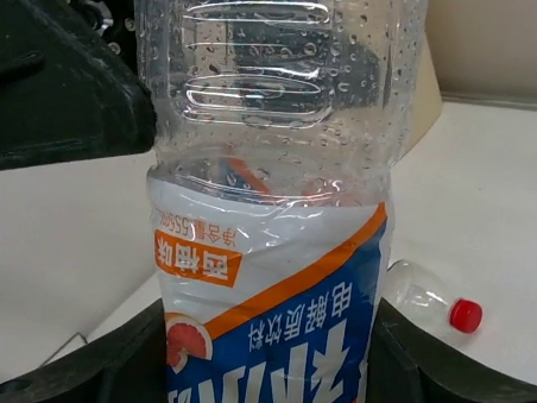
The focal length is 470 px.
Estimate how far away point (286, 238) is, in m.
0.096
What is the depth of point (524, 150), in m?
0.612
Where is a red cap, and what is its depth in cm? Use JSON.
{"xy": [466, 315], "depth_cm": 44.5}
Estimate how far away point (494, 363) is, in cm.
44.0
